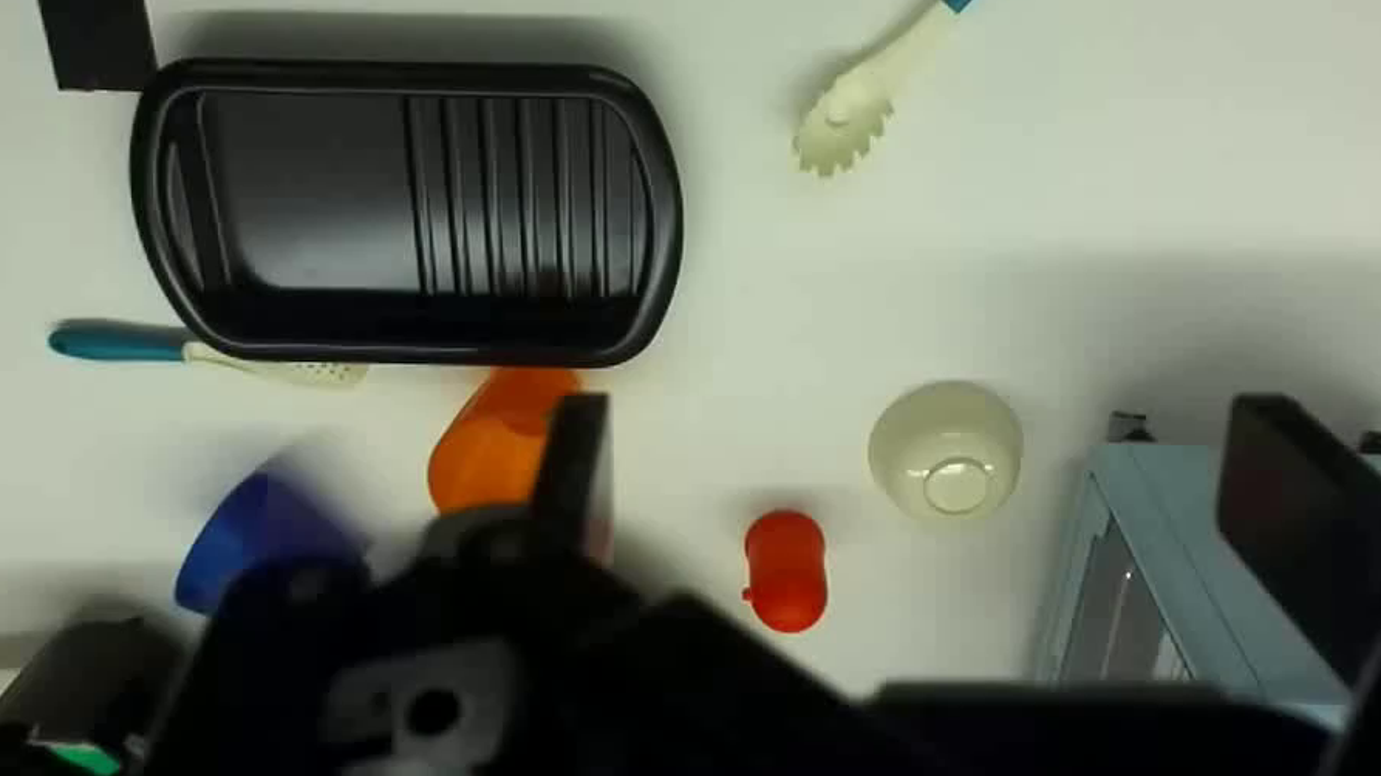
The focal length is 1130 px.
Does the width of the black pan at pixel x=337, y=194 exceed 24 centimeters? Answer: no
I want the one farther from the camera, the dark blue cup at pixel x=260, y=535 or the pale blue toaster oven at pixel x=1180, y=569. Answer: the dark blue cup
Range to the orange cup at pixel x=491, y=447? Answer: about 52.8 centimeters
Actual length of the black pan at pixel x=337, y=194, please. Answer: about 25.8 centimeters
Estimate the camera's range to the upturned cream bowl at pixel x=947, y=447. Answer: about 57.6 centimeters
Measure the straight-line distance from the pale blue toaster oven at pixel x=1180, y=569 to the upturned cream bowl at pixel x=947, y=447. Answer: about 12.4 centimeters
